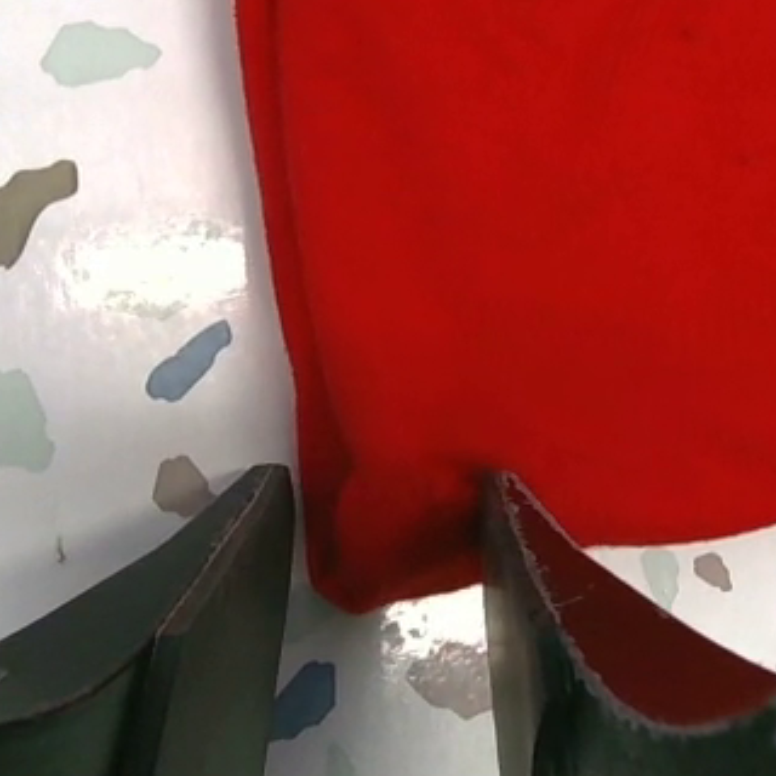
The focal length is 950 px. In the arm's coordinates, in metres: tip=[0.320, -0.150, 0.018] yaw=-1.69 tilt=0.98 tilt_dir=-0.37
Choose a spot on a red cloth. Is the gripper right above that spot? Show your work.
Red cloth: at (714, 175)
Where the gripper would land: (377, 490)
Error right in the picture: about 0.068 m
Error up in the picture: about 0.058 m
Picture right, in the arm's axes = (cos(yaw), sin(yaw)) = (cos(-1.69), sin(-1.69)) = (-0.119, -0.993)
Picture up, in the arm's axes = (-sin(yaw), cos(yaw)) = (0.993, -0.119)
Move = error right * picture right + error up * picture up = 0.068 * (-0.119, -0.993) + 0.058 * (0.993, -0.119) = (0.050, -0.074) m
New position = tip + move = (0.320, -0.150) + (0.050, -0.074) = (0.370, -0.224) m
Length of the move = sqrt(0.050^2 + (-0.074)^2) = 0.089 m
Lined up (within 0.02 m)? 0.089 >= 0.02, so no
